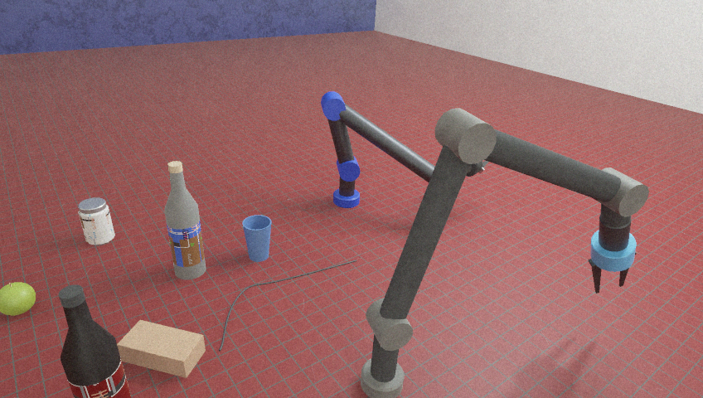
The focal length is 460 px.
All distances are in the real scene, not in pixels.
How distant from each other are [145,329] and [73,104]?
178.4 cm

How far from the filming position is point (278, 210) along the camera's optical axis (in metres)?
1.46

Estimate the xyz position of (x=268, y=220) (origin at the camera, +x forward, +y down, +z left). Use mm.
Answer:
(1214, 58, 222)

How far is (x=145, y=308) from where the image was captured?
41.16 inches

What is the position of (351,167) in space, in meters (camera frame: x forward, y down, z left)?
(1.430, -0.100, -0.001)

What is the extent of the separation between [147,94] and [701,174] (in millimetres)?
2653

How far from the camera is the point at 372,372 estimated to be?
86.5 cm

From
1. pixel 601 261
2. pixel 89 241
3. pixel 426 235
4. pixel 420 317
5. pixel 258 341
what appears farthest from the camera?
pixel 89 241

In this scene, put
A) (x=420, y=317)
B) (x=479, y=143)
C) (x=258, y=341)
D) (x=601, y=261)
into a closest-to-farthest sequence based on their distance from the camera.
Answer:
(x=479, y=143)
(x=601, y=261)
(x=258, y=341)
(x=420, y=317)

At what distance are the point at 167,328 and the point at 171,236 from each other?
239mm

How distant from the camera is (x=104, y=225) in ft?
4.03

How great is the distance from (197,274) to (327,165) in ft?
2.52

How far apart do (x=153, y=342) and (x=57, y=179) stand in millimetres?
975

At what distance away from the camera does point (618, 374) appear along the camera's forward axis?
95.0 cm

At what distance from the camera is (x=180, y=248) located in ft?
3.59

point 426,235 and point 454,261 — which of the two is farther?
point 454,261

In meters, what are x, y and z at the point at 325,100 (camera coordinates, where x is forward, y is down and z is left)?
(1.333, -0.287, 0.076)

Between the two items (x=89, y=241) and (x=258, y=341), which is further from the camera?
(x=89, y=241)

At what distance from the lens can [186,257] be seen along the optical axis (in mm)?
1109

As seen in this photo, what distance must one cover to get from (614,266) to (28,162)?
1.89m

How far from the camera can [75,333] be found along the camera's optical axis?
664 mm

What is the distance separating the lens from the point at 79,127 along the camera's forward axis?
78.57 inches
